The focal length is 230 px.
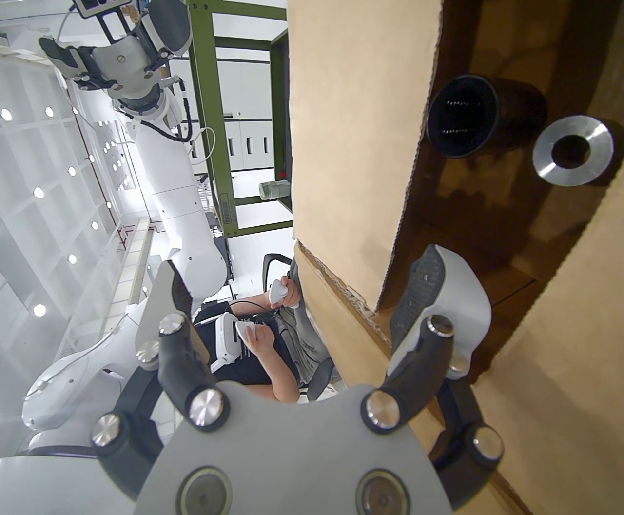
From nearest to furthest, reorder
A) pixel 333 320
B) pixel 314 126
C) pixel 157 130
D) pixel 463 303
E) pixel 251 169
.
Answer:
pixel 463 303, pixel 314 126, pixel 333 320, pixel 157 130, pixel 251 169

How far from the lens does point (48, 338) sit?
13.533 feet

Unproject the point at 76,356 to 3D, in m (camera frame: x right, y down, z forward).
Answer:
(-0.359, 0.172, 0.346)

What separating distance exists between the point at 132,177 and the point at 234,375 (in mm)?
7226

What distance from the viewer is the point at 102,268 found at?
591.6 cm

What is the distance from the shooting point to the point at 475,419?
64mm

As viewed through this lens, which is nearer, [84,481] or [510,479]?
[510,479]

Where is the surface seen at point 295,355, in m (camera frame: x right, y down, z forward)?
(-0.025, 0.380, 0.815)

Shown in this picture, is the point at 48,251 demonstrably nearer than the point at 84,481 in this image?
No

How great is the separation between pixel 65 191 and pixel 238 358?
6956 millimetres

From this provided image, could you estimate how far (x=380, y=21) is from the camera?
0.084m

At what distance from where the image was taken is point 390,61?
0.285 feet

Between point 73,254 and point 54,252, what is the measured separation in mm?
517

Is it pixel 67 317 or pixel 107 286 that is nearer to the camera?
pixel 67 317

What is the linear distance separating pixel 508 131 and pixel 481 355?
14.1cm

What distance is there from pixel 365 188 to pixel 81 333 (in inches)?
281.74

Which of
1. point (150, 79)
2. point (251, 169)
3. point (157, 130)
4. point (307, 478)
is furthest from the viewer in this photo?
point (251, 169)

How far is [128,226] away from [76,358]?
7.767m

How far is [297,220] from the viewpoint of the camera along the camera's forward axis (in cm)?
22.7

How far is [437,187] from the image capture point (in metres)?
0.246

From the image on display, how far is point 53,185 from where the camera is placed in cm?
473.1

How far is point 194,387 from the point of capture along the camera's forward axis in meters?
0.061

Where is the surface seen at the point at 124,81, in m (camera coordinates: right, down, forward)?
(-0.213, -0.200, 0.261)
